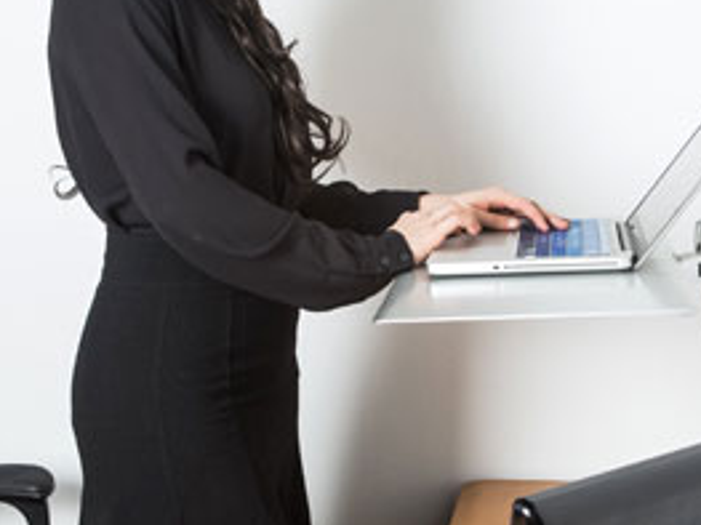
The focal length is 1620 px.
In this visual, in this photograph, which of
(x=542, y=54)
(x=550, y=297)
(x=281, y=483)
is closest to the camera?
(x=550, y=297)

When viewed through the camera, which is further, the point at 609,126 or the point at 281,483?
the point at 609,126

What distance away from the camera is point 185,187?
70.3 inches

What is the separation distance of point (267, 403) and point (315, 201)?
1.31 ft

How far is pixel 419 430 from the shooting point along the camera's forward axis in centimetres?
283

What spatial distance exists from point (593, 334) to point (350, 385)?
0.43 metres

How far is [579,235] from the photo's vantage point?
201 centimetres

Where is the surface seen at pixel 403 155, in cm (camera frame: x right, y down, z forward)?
(9, -18, 274)

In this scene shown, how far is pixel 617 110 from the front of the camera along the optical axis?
2650 millimetres

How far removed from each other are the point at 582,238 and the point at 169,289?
0.51 meters

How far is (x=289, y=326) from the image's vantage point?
2.06 meters

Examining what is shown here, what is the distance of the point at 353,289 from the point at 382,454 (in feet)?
3.34

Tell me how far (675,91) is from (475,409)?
0.64 metres

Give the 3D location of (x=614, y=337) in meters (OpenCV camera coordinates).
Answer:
(0.45, 0.13, 2.74)

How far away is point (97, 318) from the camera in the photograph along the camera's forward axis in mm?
1988

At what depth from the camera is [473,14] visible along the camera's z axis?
105 inches

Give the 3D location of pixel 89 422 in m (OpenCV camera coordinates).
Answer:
(-0.31, 0.19, 1.97)

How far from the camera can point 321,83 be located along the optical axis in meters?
2.74

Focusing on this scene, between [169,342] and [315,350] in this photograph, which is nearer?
[169,342]

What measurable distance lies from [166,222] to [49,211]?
1.08 metres

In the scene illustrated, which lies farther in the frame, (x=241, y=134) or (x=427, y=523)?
(x=427, y=523)

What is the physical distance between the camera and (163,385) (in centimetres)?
193

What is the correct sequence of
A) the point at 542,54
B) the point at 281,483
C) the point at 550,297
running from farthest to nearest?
the point at 542,54 → the point at 281,483 → the point at 550,297
